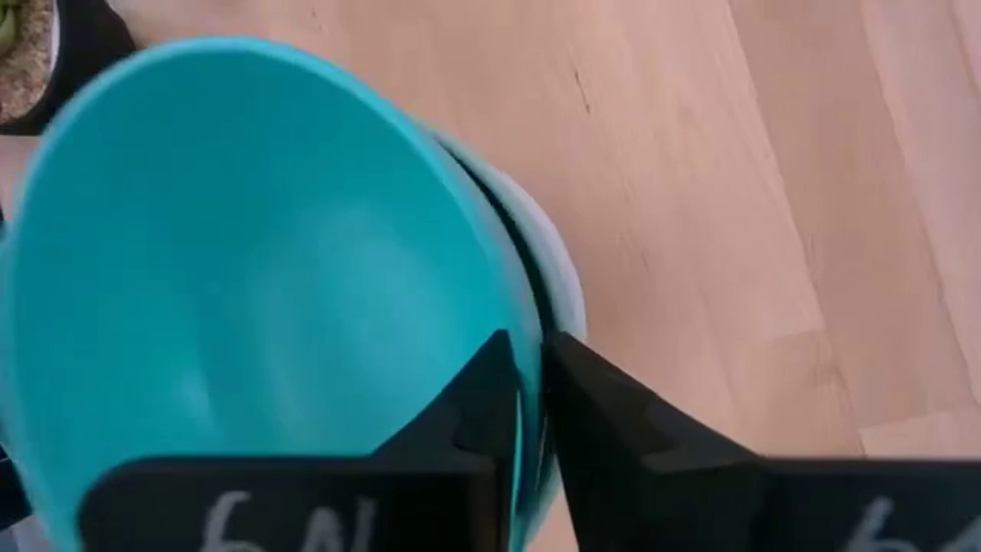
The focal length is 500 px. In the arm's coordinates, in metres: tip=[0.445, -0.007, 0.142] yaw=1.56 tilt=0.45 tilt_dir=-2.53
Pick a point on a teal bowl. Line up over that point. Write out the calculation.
Teal bowl: pixel (264, 275)
Spot straight below the gripper: (587, 311)
Error right in the image ~ -0.090 m
Error up in the image ~ 0.017 m
Image right, in the arm's axes = (cos(yaw), sin(yaw)) = (cos(1.56), sin(1.56)) = (0.011, 1.000)
Image up, in the arm's axes = (-sin(yaw), cos(yaw)) = (-1.000, 0.011)
Move = error right * image right + error up * image up = -0.090 * (0.011, 1.000) + 0.017 * (-1.000, 0.011) = (-0.018, -0.090) m
New position = tip + move = (0.445, -0.007) + (-0.018, -0.090) = (0.427, -0.097) m
Distance to move = sqrt((-0.018)**2 + (-0.090)**2) = 0.092 m
Lined up before the move (within 0.02 m)? 0.092 >= 0.02, so no
